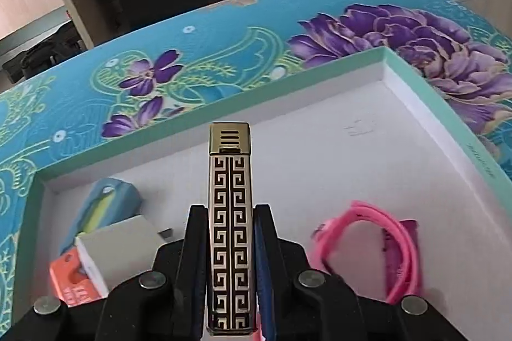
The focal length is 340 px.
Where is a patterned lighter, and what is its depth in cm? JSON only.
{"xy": [230, 235], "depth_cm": 10.6}
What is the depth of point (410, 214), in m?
0.167
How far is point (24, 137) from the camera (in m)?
0.313
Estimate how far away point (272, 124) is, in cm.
24.2
